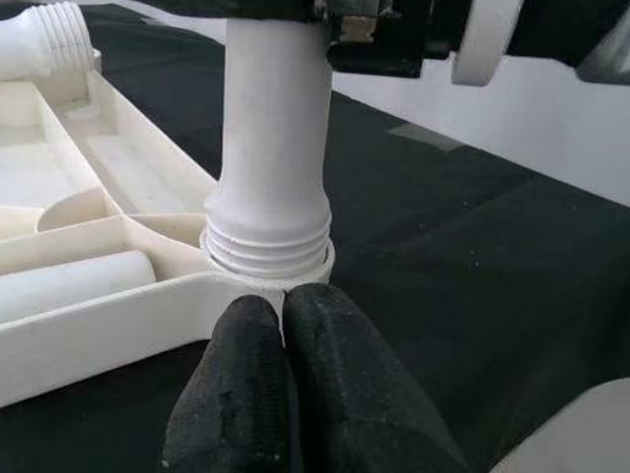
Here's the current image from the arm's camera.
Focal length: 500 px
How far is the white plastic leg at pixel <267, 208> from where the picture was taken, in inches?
Around 7.2 inches.
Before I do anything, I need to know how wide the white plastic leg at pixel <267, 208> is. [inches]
The white plastic leg at pixel <267, 208>: about 1.5 inches.
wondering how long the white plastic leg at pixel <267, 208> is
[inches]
close to 3.6 inches
